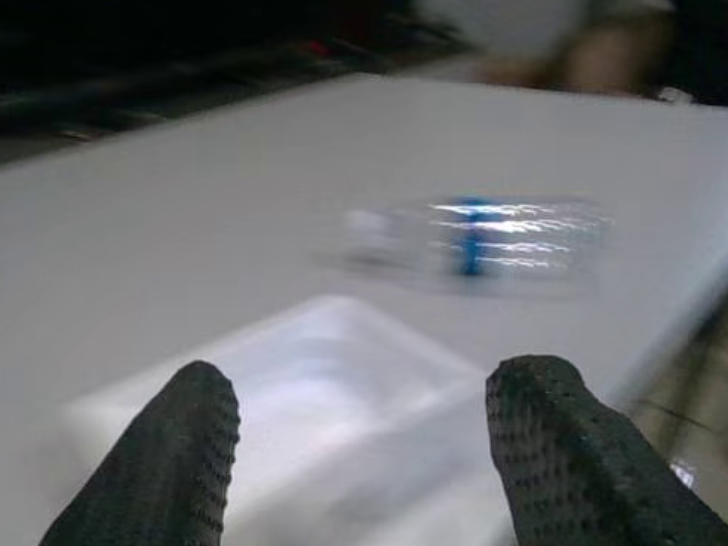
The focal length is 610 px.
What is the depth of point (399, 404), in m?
0.30
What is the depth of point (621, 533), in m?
0.06
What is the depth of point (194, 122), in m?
0.90
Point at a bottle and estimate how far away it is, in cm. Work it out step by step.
Pixel: (467, 236)
Endpoints: (476, 198), (476, 275)
Size in the image = 275 - 198 = 77 px
True size: about 5.2 cm
Depth = focal length * true size / size in the image = 610 * 5.2 / 77 = 41.2 cm
